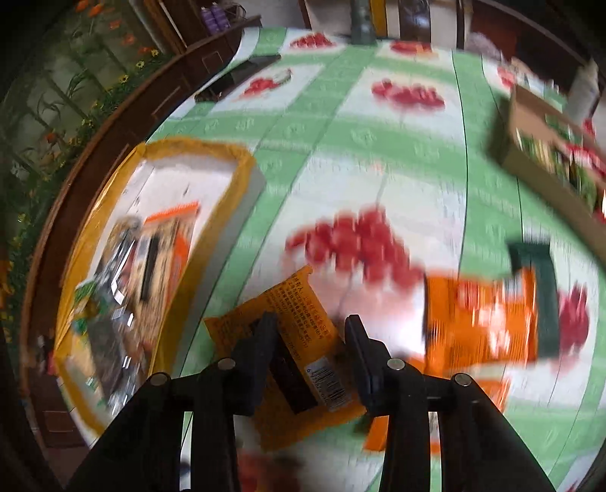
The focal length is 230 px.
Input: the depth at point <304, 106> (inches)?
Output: 8.7 inches
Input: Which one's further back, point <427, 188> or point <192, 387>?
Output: point <427, 188>
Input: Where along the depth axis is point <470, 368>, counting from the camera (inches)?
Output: 4.2 inches
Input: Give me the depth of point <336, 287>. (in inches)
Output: 5.8 inches
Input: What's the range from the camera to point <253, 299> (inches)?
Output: 5.8 inches
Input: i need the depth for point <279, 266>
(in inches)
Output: 6.3 inches
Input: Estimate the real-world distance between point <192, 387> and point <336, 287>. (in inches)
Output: 4.1 inches
